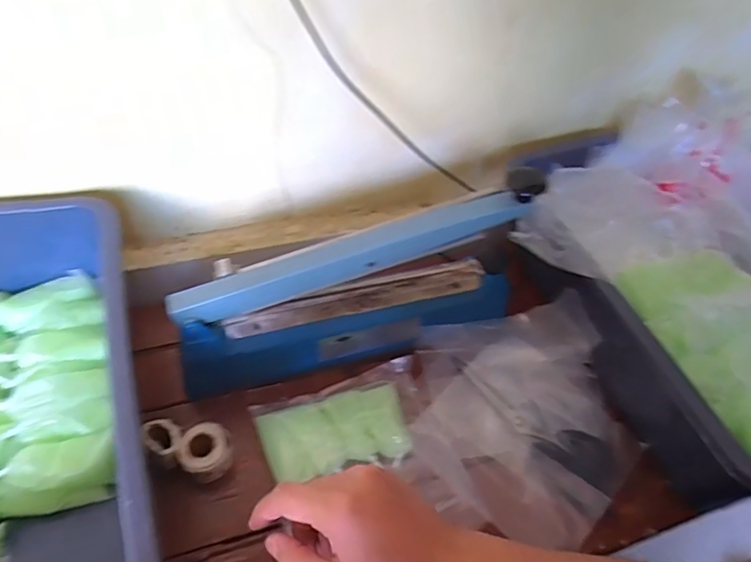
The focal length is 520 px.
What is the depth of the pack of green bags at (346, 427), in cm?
55.3
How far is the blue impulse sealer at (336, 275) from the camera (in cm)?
57.7
